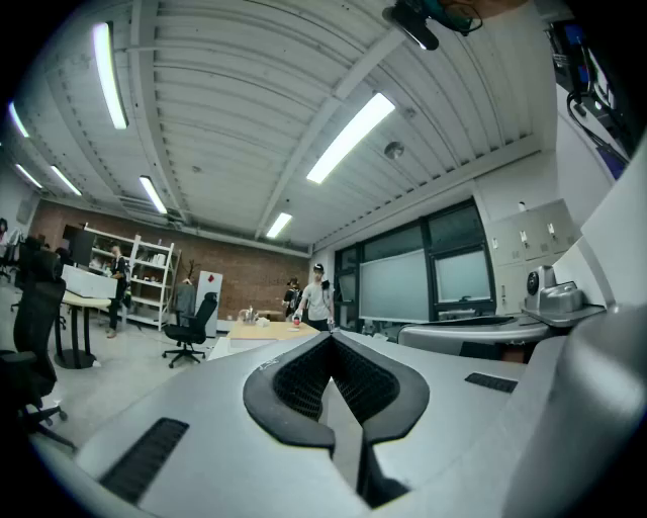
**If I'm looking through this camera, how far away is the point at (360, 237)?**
Around 3.49 meters.

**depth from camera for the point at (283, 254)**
Around 4.73 meters.

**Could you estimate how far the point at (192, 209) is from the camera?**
Around 2.88 meters.

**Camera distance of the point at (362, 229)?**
Around 3.16 meters.

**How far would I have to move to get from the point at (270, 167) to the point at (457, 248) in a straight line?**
Around 2.95 meters.

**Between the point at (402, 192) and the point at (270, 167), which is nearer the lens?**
The point at (270, 167).

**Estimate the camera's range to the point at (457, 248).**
Around 1.85 meters.

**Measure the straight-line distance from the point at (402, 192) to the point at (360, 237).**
Around 1.43 meters.

